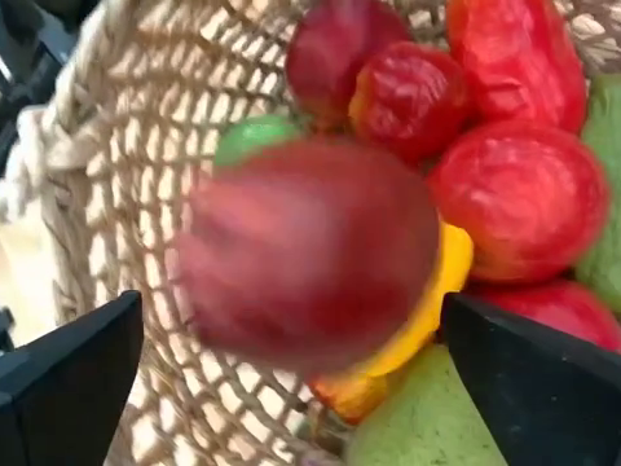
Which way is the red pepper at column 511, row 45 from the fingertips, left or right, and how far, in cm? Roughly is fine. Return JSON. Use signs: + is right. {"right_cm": 12}
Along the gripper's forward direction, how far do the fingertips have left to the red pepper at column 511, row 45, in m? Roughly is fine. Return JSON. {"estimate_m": 0.15}
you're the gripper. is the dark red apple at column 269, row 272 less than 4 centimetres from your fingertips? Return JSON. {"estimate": true}
